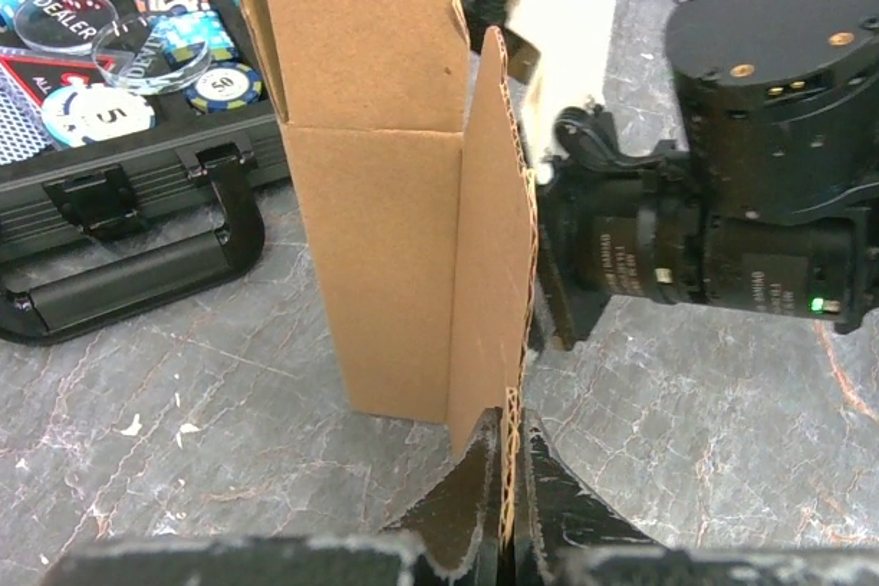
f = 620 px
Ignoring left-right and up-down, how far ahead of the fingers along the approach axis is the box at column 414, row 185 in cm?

7.4 centimeters

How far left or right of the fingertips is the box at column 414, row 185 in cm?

left 2.9 centimeters

